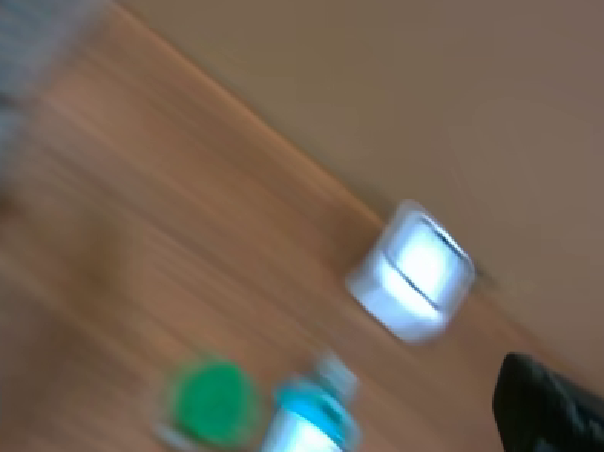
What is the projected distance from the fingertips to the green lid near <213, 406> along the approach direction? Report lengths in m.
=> Something like 0.275 meters.
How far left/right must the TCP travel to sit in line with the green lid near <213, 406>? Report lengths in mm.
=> It's 33 millimeters to the left.
